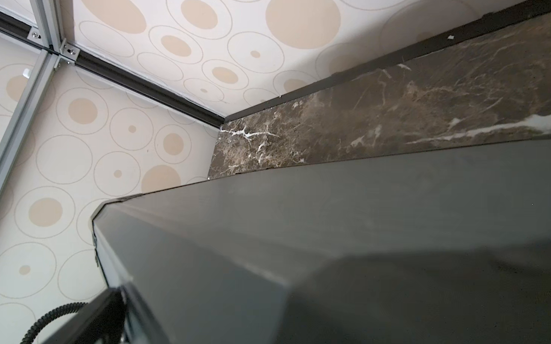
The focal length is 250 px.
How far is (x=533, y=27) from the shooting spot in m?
0.25

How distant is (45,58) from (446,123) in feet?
2.35

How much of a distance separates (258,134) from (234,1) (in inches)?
9.98

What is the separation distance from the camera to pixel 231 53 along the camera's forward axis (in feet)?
1.48

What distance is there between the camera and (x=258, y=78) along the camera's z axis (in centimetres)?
51.0

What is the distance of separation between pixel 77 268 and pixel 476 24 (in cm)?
79.6

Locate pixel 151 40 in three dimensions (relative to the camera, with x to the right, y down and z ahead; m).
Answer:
(-0.242, -0.238, 0.448)

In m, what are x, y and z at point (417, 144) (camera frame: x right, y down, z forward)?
(0.151, -0.029, 0.295)

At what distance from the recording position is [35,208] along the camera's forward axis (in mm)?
483

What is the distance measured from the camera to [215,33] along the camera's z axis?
1.329 ft

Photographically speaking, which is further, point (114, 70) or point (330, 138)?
point (114, 70)

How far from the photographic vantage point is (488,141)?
25.1cm

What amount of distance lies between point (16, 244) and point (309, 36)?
26.69 inches

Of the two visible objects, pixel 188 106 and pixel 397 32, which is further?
pixel 188 106

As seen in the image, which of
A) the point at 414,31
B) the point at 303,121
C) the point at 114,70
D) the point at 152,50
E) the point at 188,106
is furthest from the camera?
the point at 188,106

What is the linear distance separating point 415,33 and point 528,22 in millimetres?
108

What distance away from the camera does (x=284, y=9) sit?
338 mm

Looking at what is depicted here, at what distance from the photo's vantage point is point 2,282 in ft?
1.48

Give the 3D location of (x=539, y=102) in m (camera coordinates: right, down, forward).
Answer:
(0.212, -0.054, 0.231)

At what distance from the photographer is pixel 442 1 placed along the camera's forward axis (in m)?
0.29

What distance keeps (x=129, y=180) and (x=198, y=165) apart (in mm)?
195

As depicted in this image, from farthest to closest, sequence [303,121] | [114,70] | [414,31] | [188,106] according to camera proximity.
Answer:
[188,106] → [114,70] → [303,121] → [414,31]

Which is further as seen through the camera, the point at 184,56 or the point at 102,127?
the point at 102,127
